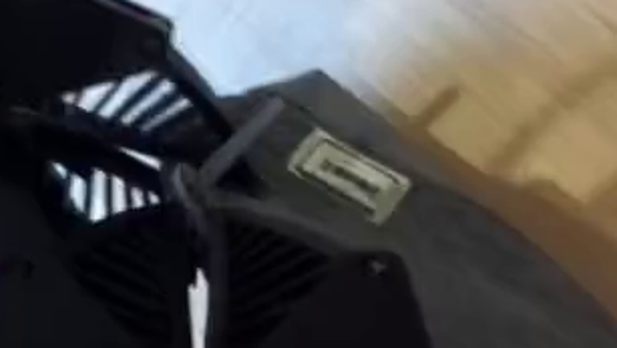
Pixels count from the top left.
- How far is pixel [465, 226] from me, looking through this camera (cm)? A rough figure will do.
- Around 26 centimetres.
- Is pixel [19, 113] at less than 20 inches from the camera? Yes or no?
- Yes.
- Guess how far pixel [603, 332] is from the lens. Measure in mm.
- Around 252 millimetres.
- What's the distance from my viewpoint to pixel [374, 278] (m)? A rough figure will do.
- Around 0.14 metres.
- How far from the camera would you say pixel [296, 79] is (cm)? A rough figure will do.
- Around 30 centimetres.
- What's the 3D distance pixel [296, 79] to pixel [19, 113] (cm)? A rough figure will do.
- Around 13 centimetres.
